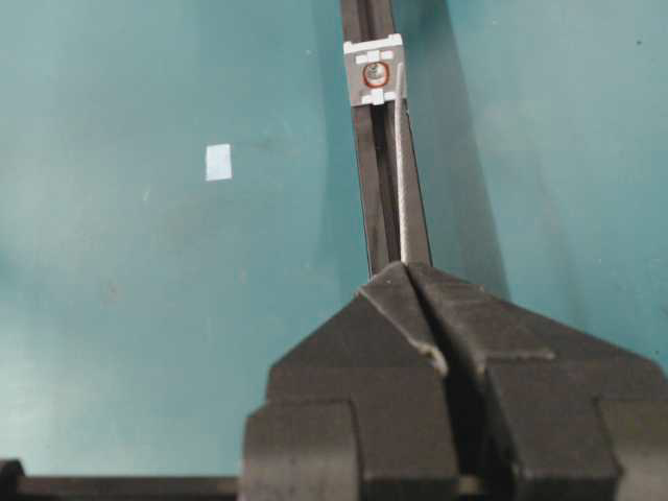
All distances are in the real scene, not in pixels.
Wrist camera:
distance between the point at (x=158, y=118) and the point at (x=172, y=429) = 0.139 m.
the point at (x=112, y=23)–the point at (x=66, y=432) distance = 0.200 m.
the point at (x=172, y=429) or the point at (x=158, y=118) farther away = The point at (x=158, y=118).
